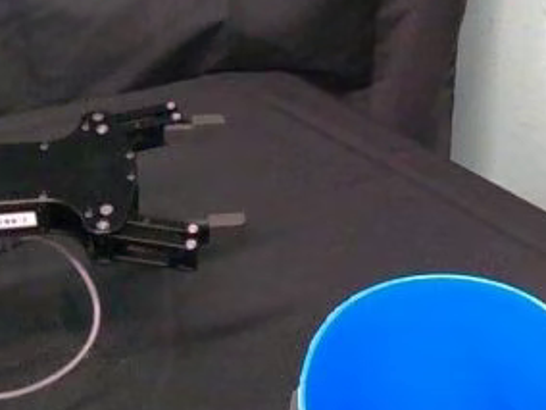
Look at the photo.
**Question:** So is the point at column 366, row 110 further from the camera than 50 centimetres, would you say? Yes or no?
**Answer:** Yes

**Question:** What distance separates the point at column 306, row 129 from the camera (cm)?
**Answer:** 74.9 centimetres

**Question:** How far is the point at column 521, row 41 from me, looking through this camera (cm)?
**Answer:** 92.1 centimetres

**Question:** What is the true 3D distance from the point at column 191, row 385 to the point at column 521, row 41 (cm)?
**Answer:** 67.4 centimetres

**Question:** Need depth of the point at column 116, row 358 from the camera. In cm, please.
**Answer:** 46.7 centimetres

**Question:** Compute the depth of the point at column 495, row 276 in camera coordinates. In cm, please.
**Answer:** 51.2 centimetres

